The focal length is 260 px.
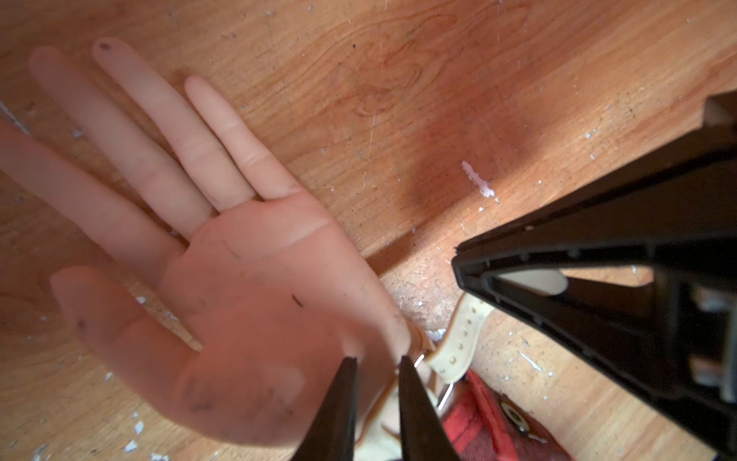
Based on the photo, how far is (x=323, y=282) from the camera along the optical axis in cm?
10.6

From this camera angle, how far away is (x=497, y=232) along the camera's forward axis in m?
0.101

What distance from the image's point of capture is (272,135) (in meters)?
0.127

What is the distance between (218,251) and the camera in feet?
0.341

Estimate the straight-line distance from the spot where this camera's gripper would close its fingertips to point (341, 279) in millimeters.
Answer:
34

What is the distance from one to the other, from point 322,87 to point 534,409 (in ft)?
0.729

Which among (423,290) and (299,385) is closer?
(299,385)

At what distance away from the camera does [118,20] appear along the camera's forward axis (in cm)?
11.2

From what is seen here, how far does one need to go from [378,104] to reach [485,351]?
0.490 feet

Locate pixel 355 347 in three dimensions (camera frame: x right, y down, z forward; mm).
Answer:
(-7, 47, 103)

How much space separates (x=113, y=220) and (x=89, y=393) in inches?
2.92

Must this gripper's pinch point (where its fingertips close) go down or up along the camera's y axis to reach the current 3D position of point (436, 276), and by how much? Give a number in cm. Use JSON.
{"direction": "up", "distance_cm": 2.2}

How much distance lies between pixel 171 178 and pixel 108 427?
0.106 meters

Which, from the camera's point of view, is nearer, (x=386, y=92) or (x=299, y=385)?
(x=299, y=385)

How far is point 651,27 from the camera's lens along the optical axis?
185mm

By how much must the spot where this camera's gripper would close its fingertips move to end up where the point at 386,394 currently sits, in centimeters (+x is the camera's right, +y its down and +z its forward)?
(0.5, 1.2, 0.5)

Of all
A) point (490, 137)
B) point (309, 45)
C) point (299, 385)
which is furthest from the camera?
point (490, 137)

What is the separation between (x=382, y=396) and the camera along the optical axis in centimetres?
10.1

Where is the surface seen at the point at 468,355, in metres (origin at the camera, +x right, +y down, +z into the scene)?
(0.042, 0.053, 0.112)

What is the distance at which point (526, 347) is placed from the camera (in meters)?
0.164

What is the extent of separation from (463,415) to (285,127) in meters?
0.152

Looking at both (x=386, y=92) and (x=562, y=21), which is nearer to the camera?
(x=386, y=92)

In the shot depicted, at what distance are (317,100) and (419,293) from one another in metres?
0.111

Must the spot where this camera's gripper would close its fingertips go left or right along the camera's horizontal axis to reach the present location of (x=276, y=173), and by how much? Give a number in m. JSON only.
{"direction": "left", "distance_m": 0.043}

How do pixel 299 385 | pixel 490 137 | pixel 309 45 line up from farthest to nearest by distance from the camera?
pixel 490 137
pixel 309 45
pixel 299 385

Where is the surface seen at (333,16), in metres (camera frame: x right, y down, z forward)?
(-0.020, -0.100, 0.133)

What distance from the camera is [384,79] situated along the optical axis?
14.0cm
